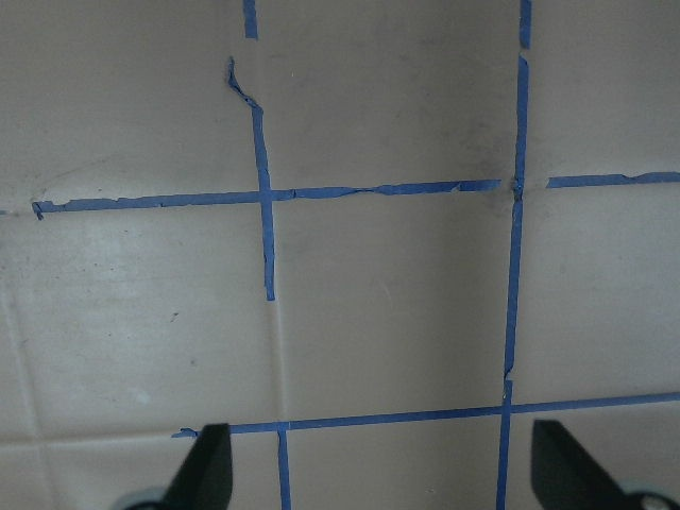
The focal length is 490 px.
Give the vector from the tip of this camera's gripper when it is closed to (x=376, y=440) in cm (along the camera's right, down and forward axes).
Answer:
(2.1, 14.0, 36.0)

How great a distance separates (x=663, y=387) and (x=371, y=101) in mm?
436

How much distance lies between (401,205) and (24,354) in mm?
387

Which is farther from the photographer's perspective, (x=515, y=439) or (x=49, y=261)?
(x=515, y=439)

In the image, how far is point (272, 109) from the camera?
16.97 inches

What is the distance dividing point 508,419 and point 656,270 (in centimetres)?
21.5

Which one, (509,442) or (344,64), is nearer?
(344,64)

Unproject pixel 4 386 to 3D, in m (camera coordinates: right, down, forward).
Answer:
(-0.334, 0.132, 0.476)

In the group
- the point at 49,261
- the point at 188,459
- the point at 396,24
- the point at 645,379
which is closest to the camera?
the point at 188,459

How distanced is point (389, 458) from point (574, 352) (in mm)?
225

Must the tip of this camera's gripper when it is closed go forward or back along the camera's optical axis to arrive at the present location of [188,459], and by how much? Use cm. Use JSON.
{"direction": "back", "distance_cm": 3.7}

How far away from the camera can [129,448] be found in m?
0.502

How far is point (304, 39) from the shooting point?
0.419m

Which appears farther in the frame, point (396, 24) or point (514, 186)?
point (514, 186)

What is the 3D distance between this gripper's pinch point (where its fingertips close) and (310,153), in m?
0.322

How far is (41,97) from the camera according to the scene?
0.415 meters

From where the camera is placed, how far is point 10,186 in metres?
0.431

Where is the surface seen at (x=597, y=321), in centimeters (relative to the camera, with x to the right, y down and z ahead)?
(25.8, 7.2, 50.4)

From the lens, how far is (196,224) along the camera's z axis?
45.1 centimetres

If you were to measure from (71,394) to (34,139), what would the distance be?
24.6 cm

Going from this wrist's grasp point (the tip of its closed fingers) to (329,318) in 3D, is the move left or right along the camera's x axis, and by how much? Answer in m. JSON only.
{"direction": "left", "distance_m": 0.027}

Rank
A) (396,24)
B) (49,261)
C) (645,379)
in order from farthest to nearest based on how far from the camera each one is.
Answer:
(645,379), (49,261), (396,24)

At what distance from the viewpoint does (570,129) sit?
454mm

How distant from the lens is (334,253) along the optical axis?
46.7 centimetres

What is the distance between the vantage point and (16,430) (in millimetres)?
489

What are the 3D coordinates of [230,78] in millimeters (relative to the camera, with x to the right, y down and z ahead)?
(-100, -150, 422)

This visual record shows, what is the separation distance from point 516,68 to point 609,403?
14.35 inches
